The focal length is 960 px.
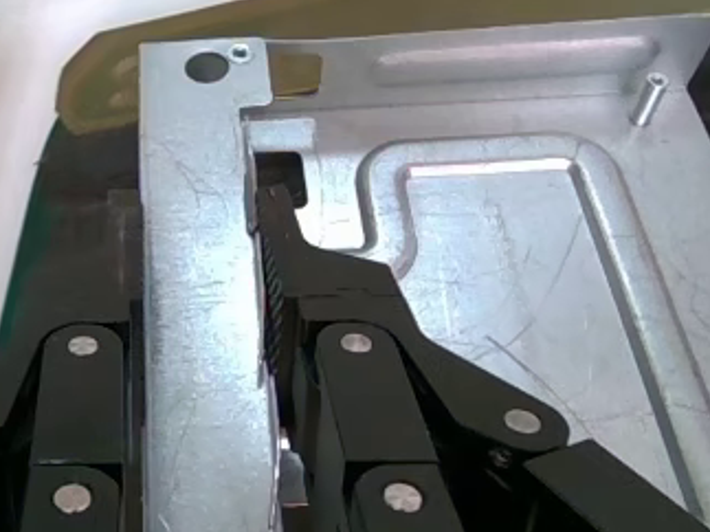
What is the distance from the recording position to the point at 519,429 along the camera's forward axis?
0.367ft

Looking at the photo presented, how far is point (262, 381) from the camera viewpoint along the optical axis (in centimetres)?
14.0

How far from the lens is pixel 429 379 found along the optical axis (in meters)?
0.119

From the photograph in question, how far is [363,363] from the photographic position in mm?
118

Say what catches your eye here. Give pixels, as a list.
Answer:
- plate (528, 317)

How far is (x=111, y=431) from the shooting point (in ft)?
0.334

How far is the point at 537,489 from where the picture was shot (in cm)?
10.5

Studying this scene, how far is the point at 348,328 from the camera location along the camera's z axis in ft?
0.412

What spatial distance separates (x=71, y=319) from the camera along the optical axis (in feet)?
0.404

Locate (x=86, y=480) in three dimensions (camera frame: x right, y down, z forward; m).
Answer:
(-0.027, 0.022, 0.094)

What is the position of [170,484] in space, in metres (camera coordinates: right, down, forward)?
(-0.025, 0.030, 0.129)
